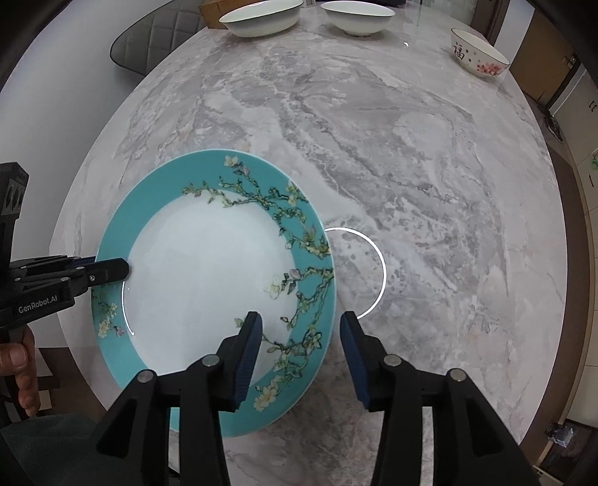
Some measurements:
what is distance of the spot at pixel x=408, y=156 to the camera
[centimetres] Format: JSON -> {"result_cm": 18.5}
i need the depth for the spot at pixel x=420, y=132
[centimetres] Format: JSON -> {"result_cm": 19.0}
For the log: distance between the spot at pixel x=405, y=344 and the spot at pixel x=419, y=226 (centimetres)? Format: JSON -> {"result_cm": 9.5}
